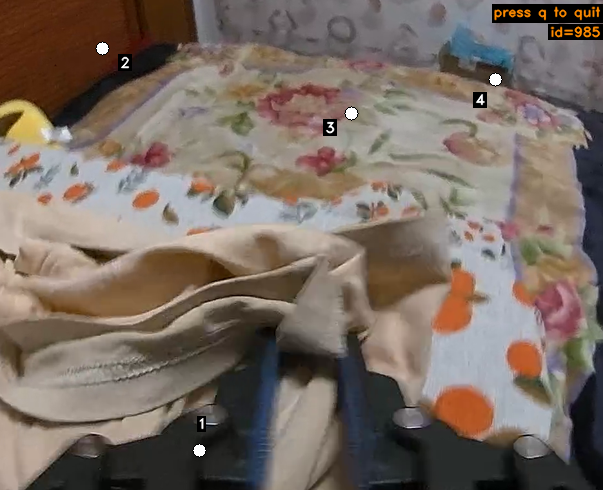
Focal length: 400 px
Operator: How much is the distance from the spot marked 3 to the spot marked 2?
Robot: They're about 32.7 inches apart.
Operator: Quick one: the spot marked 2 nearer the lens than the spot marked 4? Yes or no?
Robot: yes
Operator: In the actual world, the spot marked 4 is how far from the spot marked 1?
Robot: roughly 66.5 inches
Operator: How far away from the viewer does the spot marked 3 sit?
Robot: The depth is 37.5 inches.
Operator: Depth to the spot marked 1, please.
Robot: Looks like 2.8 inches.
